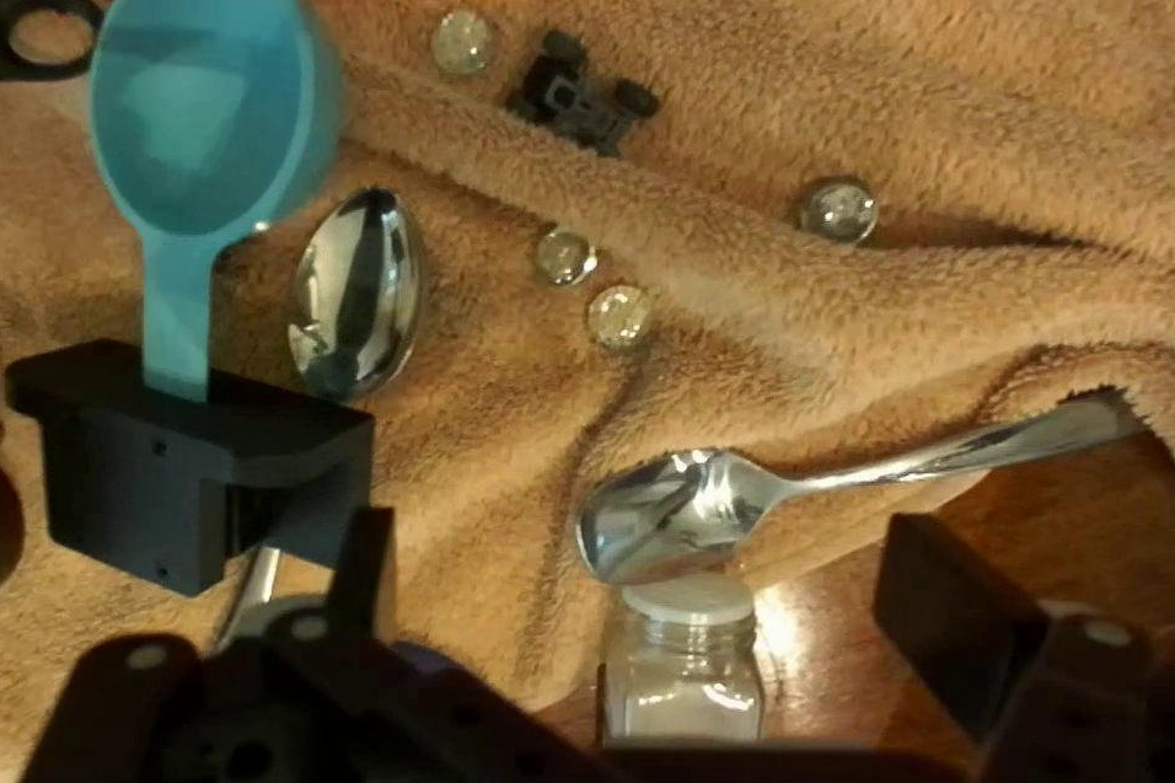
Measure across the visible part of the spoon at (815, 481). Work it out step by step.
Actual size ≈ 16.7 cm
Edges: (578, 537), (1126, 408)
Apparent size = sqrt((1126 - 578)^2 + (537 - 408)^2) = 563 px
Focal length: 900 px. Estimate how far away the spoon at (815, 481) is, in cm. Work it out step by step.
Depth = focal length * actual size / apparent size = 900 * 16.7 / 563 = 26.7 cm
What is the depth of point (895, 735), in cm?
30.0
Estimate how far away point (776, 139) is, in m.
0.26
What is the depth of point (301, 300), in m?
0.27
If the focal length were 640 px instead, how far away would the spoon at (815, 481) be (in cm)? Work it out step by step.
Depth = focal length * actual size / apparent size = 640 * 16.7 / 563 = 19.0 cm
